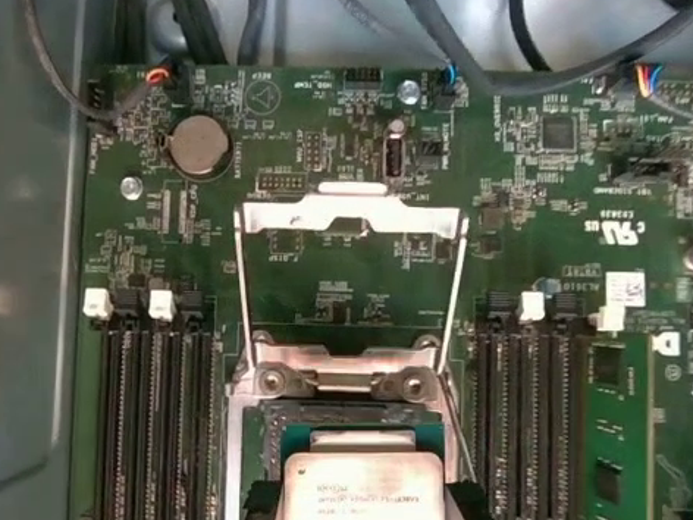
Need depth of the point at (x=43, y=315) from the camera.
17.6 centimetres.
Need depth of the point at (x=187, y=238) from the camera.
19.7 centimetres.
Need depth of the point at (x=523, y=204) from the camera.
20.0 centimetres.
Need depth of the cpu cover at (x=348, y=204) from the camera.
15.1 centimetres.
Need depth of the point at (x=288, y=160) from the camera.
20.1 centimetres.
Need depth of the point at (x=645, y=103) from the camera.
20.5 centimetres.
